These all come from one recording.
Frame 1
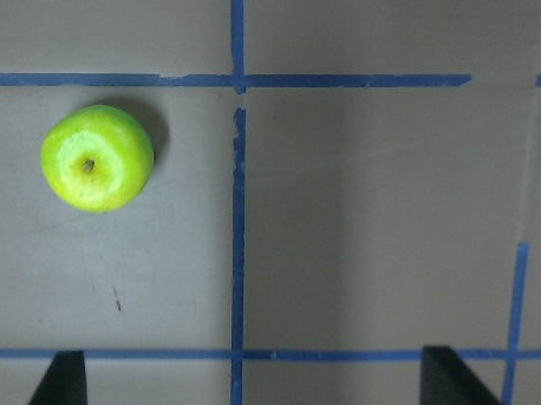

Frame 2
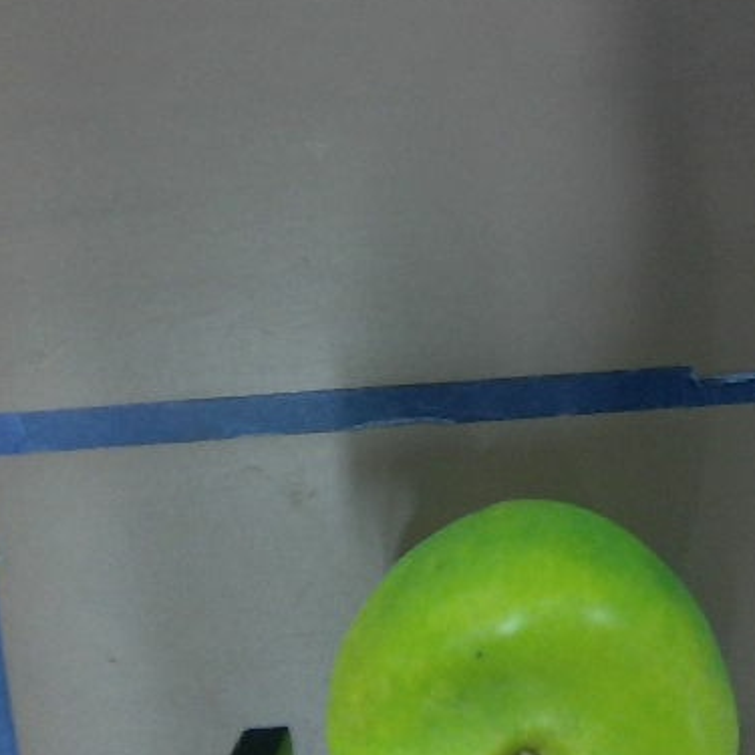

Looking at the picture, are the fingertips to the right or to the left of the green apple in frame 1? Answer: right
